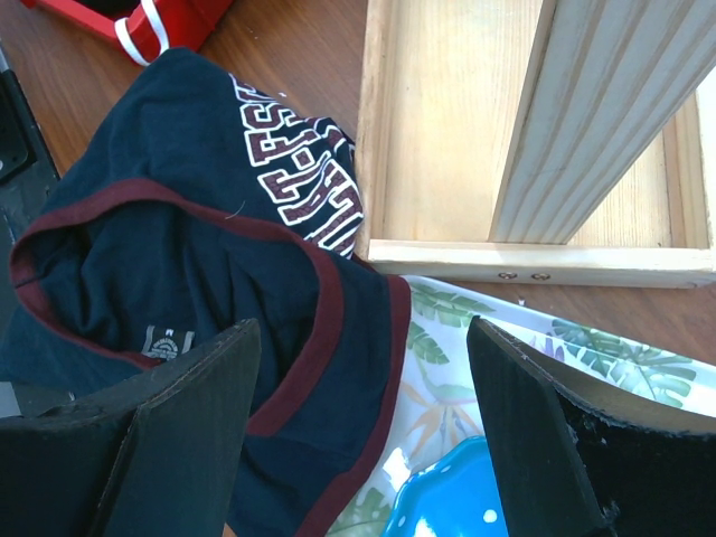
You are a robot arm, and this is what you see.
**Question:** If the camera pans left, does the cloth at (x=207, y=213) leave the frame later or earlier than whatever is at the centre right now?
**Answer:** Later.

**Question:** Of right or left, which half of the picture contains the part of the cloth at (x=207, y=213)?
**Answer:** Left.

